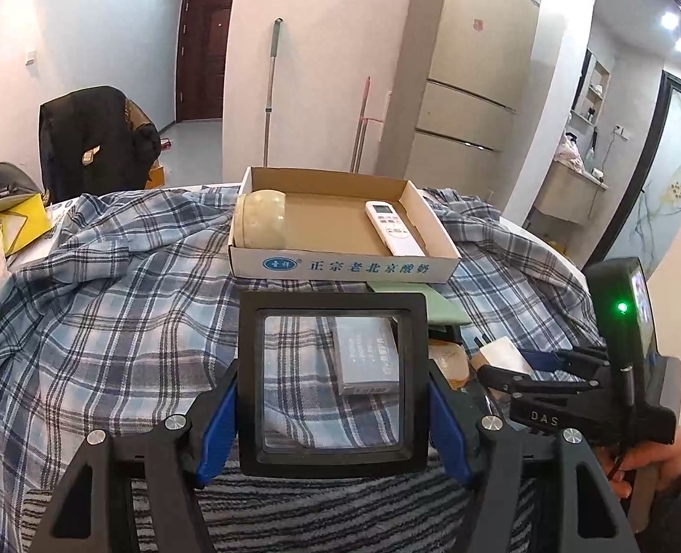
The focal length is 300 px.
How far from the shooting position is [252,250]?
0.254m

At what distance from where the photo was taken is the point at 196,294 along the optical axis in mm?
255

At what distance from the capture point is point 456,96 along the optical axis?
3.514 feet

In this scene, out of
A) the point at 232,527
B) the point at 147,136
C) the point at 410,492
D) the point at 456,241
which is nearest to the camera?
the point at 232,527

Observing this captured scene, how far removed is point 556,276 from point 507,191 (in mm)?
1517

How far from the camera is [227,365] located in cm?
19.4

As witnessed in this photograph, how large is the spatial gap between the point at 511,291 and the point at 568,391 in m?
0.221

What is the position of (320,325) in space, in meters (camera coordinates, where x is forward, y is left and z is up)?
(0.250, 0.017, -0.041)

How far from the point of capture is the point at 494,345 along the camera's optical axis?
23.4 cm

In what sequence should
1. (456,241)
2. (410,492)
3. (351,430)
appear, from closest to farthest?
(410,492), (351,430), (456,241)

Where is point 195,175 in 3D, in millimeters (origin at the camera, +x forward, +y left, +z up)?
(2057, 1142, 809)

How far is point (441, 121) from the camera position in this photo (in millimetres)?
1153

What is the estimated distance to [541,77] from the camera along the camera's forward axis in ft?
3.579

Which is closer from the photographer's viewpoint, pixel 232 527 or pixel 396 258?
pixel 232 527

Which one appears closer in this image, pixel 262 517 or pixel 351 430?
pixel 262 517

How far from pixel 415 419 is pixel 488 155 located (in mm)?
1547

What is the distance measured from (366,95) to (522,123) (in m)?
0.943

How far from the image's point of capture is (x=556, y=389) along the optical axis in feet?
0.476

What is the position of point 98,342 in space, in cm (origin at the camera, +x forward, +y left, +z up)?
(18.8, 20.9, -5.6)

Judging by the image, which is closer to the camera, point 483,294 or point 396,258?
point 396,258

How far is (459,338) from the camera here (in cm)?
24.3

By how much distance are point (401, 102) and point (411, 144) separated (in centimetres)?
30.4

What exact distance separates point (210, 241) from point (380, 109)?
156.1 cm
